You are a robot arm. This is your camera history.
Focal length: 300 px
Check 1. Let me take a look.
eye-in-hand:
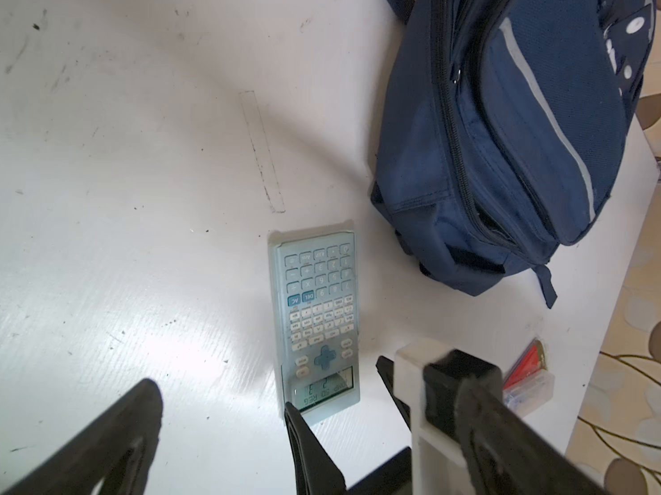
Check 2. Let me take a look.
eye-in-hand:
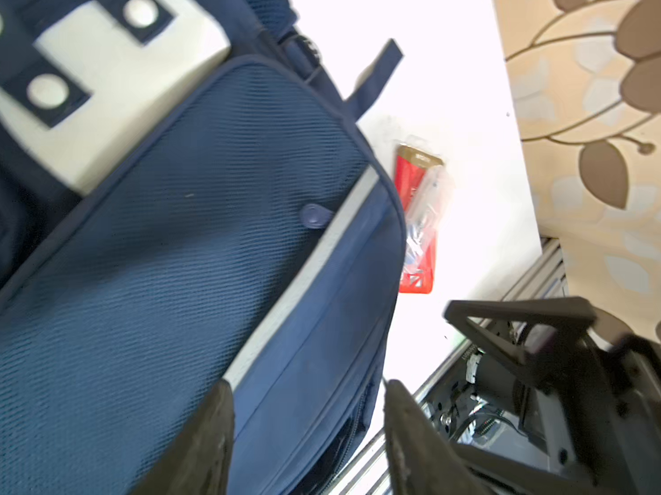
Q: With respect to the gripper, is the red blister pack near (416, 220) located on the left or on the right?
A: Right.
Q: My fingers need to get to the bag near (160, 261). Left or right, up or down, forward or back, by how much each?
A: Left: 7.3 cm, then up: 0.8 cm, then forward: 6.4 cm.
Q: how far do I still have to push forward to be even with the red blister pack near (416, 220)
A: 26.0 cm.
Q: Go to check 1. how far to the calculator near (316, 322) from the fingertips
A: 17.6 cm.
